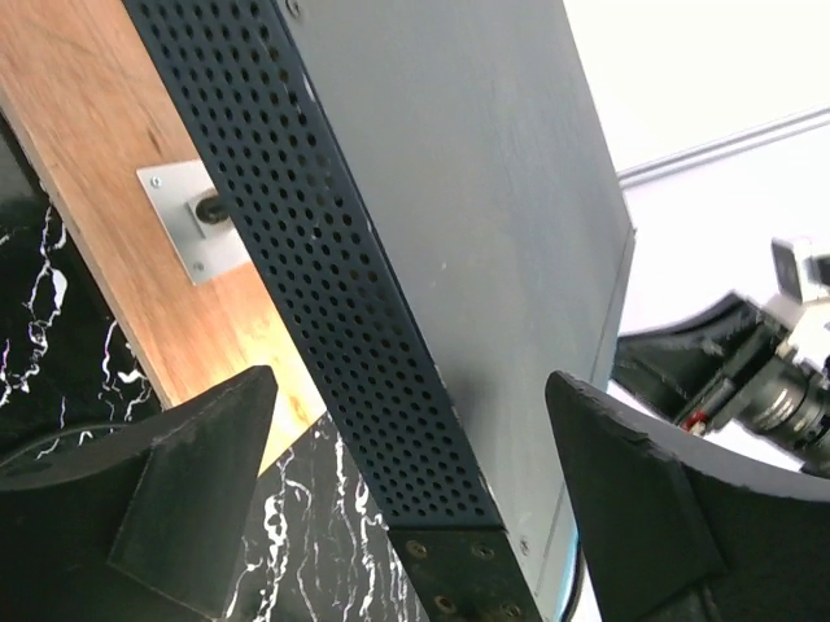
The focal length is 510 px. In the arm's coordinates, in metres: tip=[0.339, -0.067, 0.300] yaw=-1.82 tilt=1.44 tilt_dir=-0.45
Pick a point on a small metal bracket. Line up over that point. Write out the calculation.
Small metal bracket: at (212, 249)
Spot straight below the gripper: (410, 381)
Offset right in the image: about 0.095 m (as if seen from straight overhead; perspective puts the point's pixel left of the landing spot)
Offset up in the image: about 0.200 m
Image right, in the arm's axes = (cos(yaw), sin(yaw)) = (cos(-1.82), sin(-1.82)) = (-0.247, -0.969)
Image up, in the arm's axes = (-sin(yaw), cos(yaw)) = (0.969, -0.247)
Move = offset right * image right + offset up * image up = 0.095 * (-0.247, -0.969) + 0.200 * (0.969, -0.247) = (0.170, -0.141) m
Target = tip + move = (0.339, -0.067) + (0.170, -0.141) = (0.509, -0.208) m
Length of the move = sqrt(0.170^2 + (-0.141)^2) = 0.221 m
Already lined up (within 0.02 m)? 0.221 >= 0.02, so no
